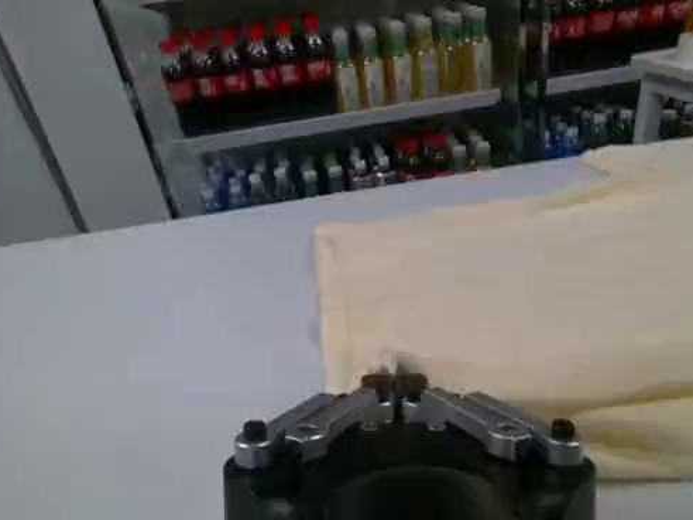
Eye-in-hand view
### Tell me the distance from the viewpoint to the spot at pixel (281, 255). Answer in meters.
0.462 meters.

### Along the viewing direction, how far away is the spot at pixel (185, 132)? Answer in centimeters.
128.0 centimeters.

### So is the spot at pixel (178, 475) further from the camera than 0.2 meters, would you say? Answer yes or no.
Yes.

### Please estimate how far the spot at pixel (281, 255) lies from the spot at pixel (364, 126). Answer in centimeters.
111.5 centimeters.

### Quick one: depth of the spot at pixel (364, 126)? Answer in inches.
58.6 inches.

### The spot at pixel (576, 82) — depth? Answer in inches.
49.5 inches.

